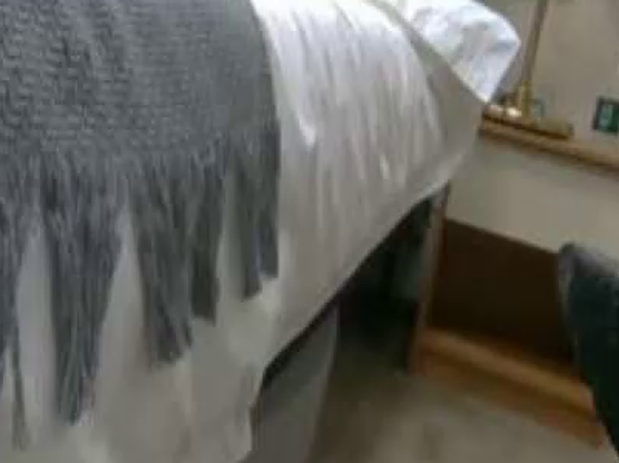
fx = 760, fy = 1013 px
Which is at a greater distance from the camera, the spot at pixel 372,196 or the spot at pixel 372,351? the spot at pixel 372,351
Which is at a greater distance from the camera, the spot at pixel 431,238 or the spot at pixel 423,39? the spot at pixel 431,238
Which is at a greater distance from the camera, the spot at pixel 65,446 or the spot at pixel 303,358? the spot at pixel 303,358
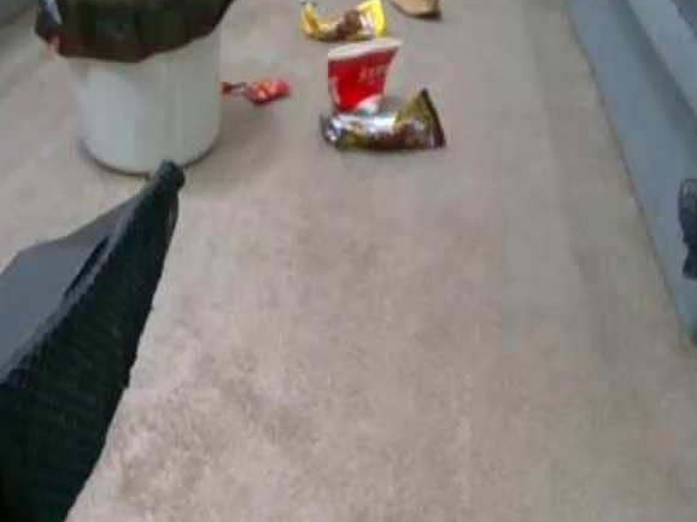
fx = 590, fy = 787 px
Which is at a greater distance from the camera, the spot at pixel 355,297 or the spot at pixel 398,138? the spot at pixel 398,138
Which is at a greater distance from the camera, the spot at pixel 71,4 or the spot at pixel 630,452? the spot at pixel 71,4
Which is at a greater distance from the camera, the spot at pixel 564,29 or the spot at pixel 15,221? the spot at pixel 564,29
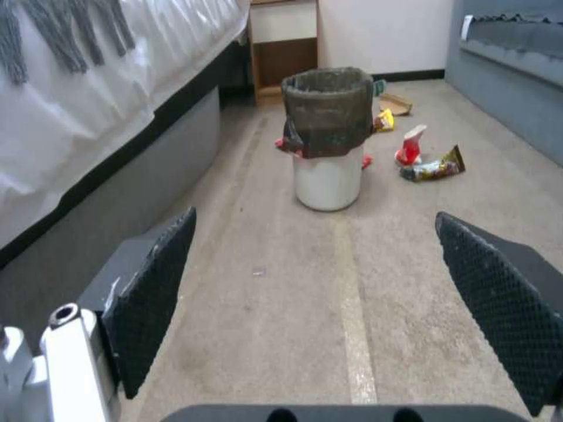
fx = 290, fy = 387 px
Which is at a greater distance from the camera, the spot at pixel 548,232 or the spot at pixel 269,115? the spot at pixel 269,115
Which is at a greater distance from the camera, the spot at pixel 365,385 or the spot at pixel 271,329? the spot at pixel 271,329
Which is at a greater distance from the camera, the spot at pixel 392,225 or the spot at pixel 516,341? the spot at pixel 392,225
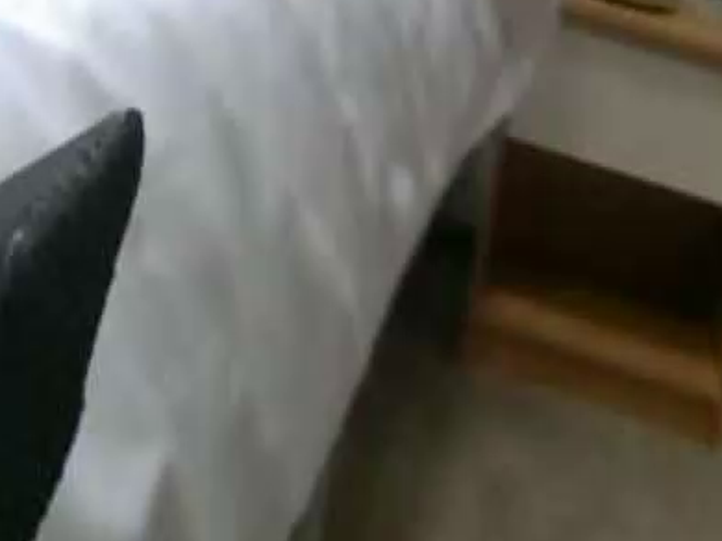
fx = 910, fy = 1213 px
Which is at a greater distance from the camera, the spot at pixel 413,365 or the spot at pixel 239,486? the spot at pixel 413,365
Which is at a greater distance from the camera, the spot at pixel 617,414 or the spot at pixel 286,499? the spot at pixel 617,414
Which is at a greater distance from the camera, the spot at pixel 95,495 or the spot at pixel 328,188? the spot at pixel 328,188
